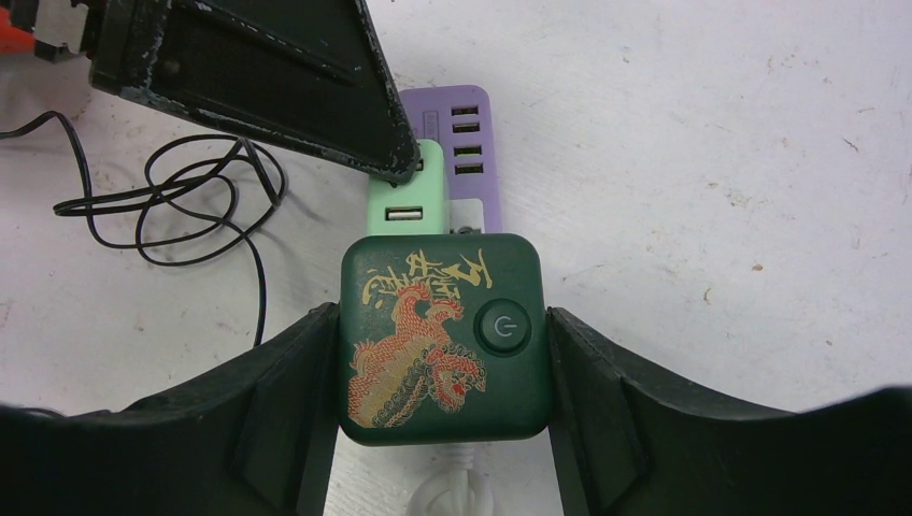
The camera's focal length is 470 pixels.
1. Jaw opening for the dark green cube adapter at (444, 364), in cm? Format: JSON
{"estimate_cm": 5.4}
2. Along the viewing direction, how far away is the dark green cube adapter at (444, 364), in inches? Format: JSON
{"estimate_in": 4.7}
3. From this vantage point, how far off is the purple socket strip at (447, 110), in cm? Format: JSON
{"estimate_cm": 22.1}
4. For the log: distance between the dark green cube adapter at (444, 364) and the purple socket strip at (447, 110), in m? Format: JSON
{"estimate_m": 0.141}
